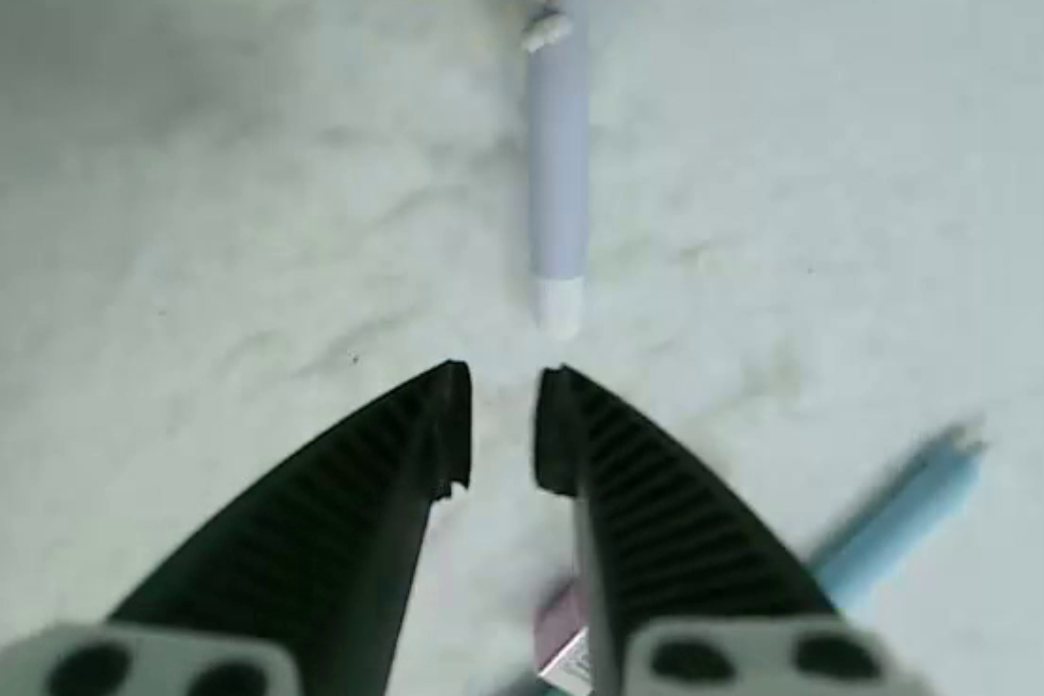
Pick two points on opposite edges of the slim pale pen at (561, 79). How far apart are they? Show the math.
Actual size ≈ 1.4 cm
Edges: (526, 80), (590, 79)
Apparent size = sqrt((590 - 526)^2 + (80 - 79)^2) = 64 px
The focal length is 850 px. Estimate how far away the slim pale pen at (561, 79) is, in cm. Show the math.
Depth = focal length * actual size / apparent size = 850 * 1.4 / 64 = 18.6 cm
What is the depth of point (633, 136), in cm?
18.9
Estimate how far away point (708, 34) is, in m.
0.18
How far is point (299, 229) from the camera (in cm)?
19.1
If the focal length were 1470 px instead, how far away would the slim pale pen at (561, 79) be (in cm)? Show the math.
Depth = focal length * actual size / apparent size = 1470 * 1.4 / 64 = 32.2 cm
